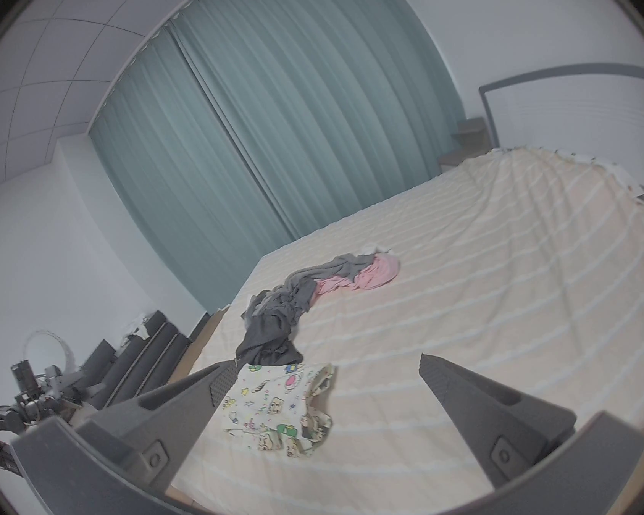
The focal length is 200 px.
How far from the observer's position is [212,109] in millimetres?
1235

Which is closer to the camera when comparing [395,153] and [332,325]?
[332,325]

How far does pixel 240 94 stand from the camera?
1.19 metres

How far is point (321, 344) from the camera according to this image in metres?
0.52

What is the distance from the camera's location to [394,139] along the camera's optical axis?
1.31 metres

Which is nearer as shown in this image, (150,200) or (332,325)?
(332,325)

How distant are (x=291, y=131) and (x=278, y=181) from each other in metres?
0.41

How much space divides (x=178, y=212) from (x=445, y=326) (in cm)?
222.9

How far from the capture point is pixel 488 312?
33.5 cm

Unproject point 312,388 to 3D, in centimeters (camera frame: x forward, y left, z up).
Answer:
(36.3, 1.9, -27.2)

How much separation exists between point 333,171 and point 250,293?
1.07 meters

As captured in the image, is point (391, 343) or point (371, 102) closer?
point (391, 343)

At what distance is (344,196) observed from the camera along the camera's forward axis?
1546mm

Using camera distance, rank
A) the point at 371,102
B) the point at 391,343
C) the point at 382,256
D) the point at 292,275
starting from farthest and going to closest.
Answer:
the point at 371,102 → the point at 292,275 → the point at 382,256 → the point at 391,343

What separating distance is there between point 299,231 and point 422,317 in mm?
1409

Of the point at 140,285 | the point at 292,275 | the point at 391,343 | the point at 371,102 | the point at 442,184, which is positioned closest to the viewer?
the point at 391,343

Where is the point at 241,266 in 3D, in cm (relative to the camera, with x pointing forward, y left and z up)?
(194.0, 82.2, -9.1)

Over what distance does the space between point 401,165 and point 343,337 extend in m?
1.41

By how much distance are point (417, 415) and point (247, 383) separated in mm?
419

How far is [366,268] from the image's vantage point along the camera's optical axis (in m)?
0.62

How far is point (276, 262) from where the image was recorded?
1288 millimetres

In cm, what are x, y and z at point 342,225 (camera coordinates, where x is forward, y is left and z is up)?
(122.9, -13.2, 19.9)

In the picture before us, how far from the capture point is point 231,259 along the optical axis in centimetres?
190.4
